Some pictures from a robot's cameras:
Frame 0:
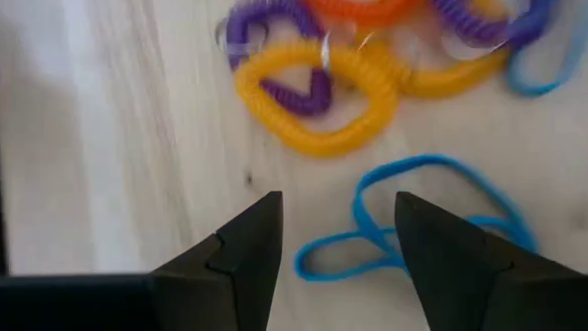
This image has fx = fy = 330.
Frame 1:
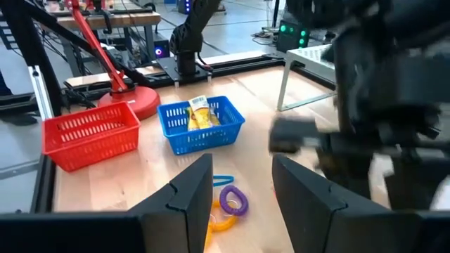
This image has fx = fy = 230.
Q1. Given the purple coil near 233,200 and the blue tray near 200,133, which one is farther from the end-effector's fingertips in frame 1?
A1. blue tray

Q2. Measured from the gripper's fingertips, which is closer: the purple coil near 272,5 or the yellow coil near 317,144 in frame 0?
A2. yellow coil

